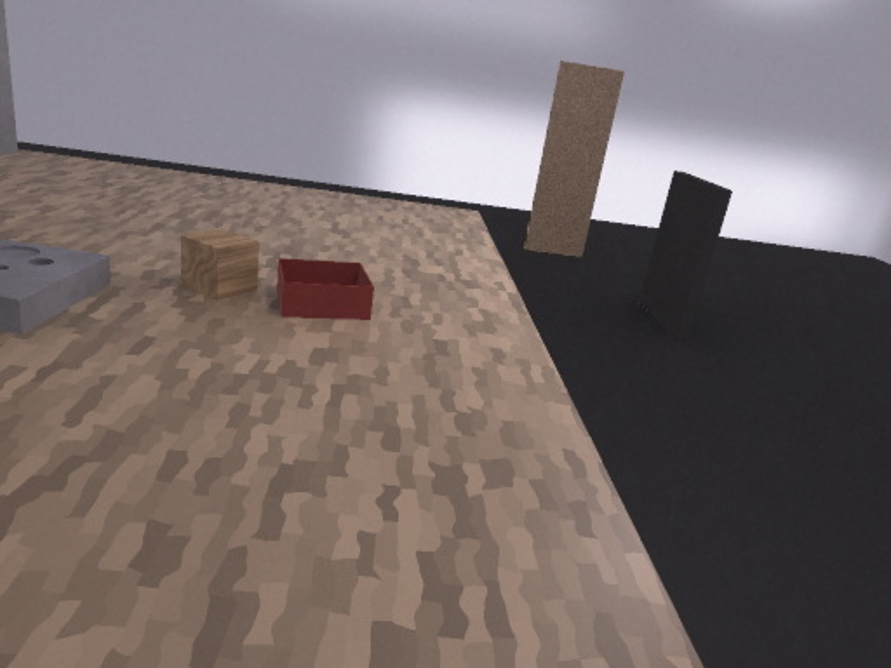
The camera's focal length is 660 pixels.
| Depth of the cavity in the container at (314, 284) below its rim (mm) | 41 |
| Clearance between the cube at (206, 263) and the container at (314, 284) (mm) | 24 |
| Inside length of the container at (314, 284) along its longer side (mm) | 103 |
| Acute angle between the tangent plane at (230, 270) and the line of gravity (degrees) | 0 |
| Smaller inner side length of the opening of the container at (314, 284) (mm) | 93 |
